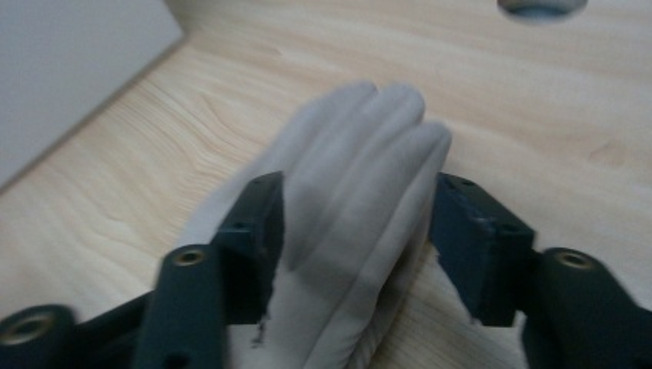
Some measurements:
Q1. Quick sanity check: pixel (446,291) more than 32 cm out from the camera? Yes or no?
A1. No.

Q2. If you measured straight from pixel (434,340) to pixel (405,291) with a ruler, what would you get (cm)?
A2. Approx. 2.0 cm.

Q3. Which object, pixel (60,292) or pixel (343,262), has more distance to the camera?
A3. Pixel (60,292).

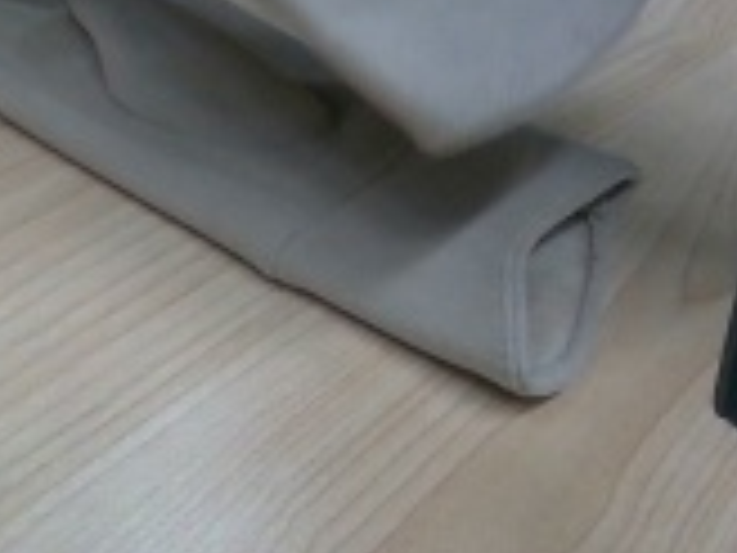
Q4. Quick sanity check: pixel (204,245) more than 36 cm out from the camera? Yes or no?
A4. No.

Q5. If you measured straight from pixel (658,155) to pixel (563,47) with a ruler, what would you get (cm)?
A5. Approx. 8.1 cm.

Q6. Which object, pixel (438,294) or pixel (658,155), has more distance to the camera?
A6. Pixel (658,155).

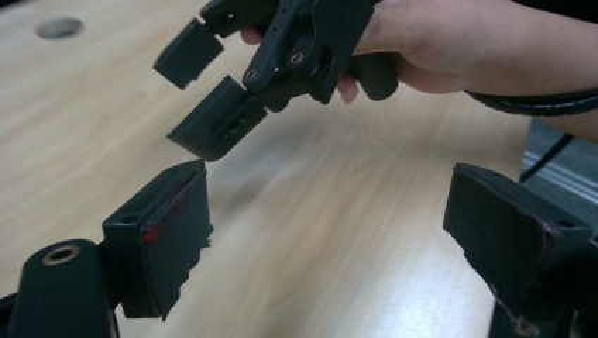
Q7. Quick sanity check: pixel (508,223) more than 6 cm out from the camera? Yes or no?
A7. Yes.

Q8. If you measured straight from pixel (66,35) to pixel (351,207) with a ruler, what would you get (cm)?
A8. Approx. 38.5 cm.

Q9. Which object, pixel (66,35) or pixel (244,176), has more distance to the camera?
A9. Pixel (66,35).

